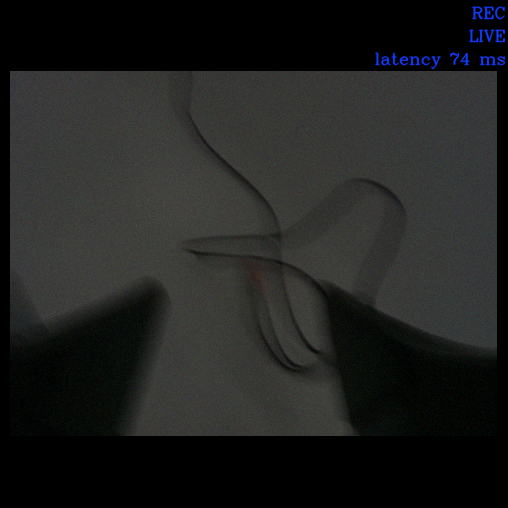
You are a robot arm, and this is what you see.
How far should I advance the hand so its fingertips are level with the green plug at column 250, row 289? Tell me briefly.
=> Roughly 8.0 cm ahead of the tips.
